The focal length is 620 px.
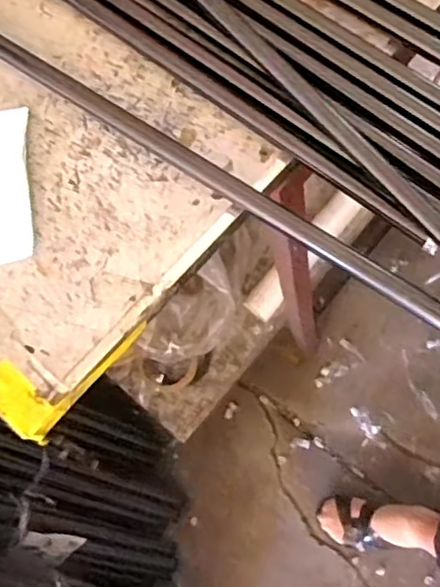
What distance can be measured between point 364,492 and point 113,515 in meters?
0.448

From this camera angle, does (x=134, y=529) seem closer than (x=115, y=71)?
No

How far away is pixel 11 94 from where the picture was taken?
0.502 meters

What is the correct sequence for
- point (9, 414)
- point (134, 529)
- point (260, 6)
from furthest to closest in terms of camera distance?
point (134, 529) > point (260, 6) > point (9, 414)

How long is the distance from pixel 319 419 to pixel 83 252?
837mm

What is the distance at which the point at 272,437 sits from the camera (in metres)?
1.194

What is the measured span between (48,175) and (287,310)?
56.2 centimetres

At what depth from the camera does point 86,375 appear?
43.5cm

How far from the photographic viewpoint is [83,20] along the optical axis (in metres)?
0.516

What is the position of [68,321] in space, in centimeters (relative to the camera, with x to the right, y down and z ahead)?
(-10.3, 1.8, 44.6)

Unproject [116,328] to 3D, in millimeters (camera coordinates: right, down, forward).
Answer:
(-69, 22, 440)

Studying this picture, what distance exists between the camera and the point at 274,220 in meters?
0.421

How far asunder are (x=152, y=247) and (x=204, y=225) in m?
0.040

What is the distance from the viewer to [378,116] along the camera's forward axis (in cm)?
43.8

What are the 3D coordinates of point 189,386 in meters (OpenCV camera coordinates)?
(-0.043, 0.142, 0.992)

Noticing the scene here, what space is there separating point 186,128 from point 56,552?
679 millimetres

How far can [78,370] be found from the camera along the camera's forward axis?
436mm

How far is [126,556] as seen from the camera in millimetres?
1077

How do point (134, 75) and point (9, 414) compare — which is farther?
point (134, 75)

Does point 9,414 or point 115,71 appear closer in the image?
point 9,414

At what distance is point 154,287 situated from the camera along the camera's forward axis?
443 millimetres

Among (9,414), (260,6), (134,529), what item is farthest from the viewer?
(134,529)
